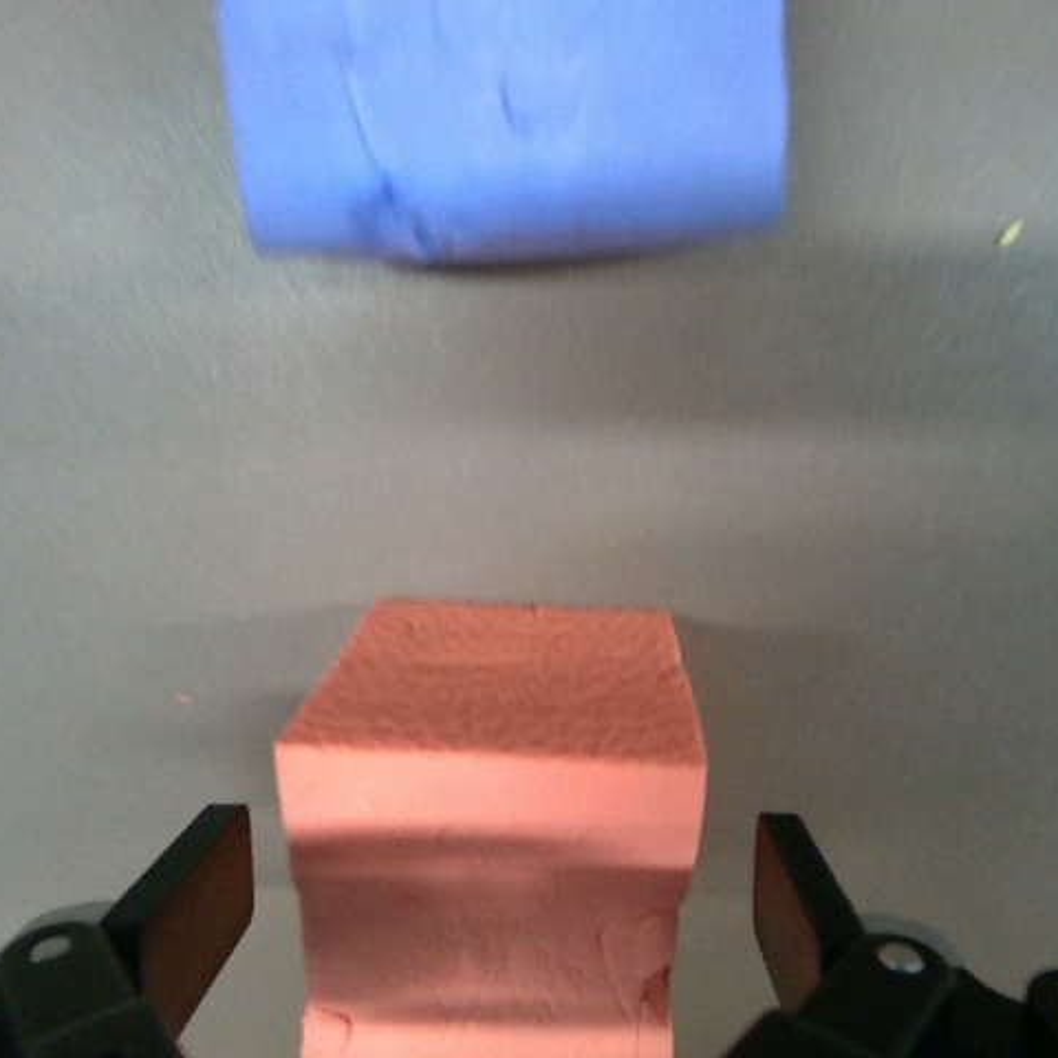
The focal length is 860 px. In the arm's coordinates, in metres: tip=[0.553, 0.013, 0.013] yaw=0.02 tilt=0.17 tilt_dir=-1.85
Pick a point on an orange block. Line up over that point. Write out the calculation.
Orange block: at (488, 838)
Going straight down, the gripper lands at: (504, 861)
Error right in the image ≈ 0.004 m
Error up in the image ≈ 0.032 m
Image right, in the arm's axes = (cos(yaw), sin(yaw)) = (cos(0.02), sin(0.02)) = (1.000, 0.020)
Image up, in the arm's axes = (-sin(yaw), cos(yaw)) = (-0.020, 1.000)
Move = error right × image right + error up × image up = 0.004 × (1.000, 0.020) + 0.032 × (-0.020, 1.000) = (0.003, 0.032) m
Target = tip + move = (0.553, 0.013) + (0.003, 0.032) = (0.556, 0.045) m
Length of the move = √(0.003² + 0.032²) = 0.032 m
Lined up to begin with (within 0.02 m)? 0.032 ≥ 0.02, so no
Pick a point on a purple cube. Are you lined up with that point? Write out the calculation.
Purple cube: at (503, 122)
Going straight down, the gripper lands at: (504, 861)
Error right in the image ≈ 0.008 m
Error up in the image ≈ 0.122 m
Image right, in the arm's axes = (cos(yaw), sin(yaw)) = (cos(0.02), sin(0.02)) = (1.000, 0.020)
Image up, in the arm's axes = (-sin(yaw), cos(yaw)) = (-0.020, 1.000)
Move = error right × image right + error up × image up = 0.008 × (1.000, 0.020) + 0.122 × (-0.020, 1.000) = (0.006, 0.122) m
Target = tip + move = (0.553, 0.013) + (0.006, 0.122) = (0.559, 0.135) m
Length of the move = √(0.006² + 0.122²) = 0.122 m
Lined up (within 0.02 m)? 0.122 ≥ 0.02, so no
